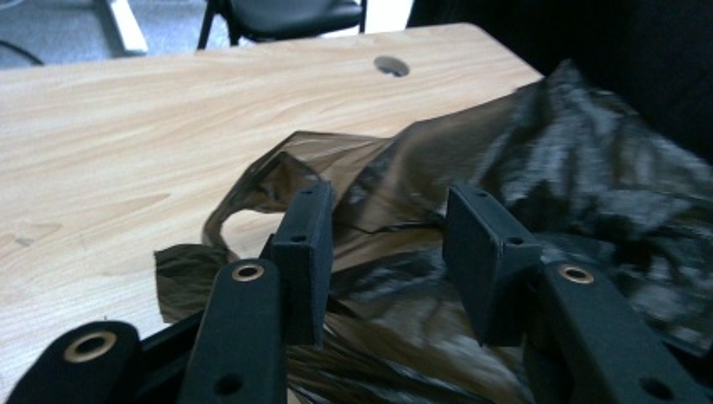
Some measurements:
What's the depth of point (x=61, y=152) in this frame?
Maybe 292 millimeters.

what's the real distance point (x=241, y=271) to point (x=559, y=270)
Somewhere around 62 millimeters.

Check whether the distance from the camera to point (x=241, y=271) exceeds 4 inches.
no

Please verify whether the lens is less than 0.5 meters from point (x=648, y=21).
no

